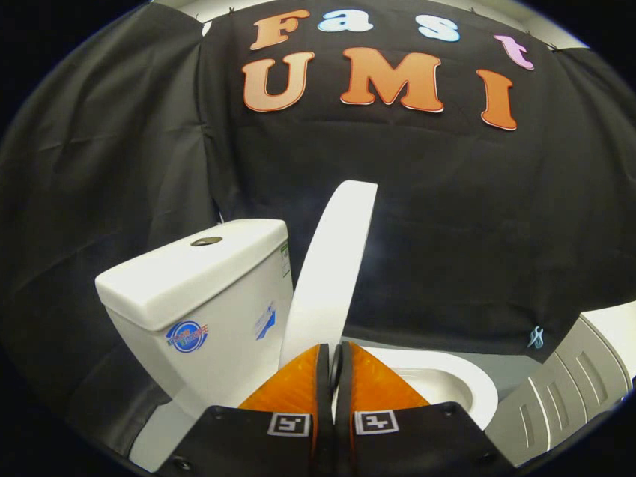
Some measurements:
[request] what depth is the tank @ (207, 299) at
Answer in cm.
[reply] 25.1cm from the camera.
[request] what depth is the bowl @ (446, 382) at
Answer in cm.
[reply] 40.3cm from the camera.
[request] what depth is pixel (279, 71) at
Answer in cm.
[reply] 86.8cm from the camera.
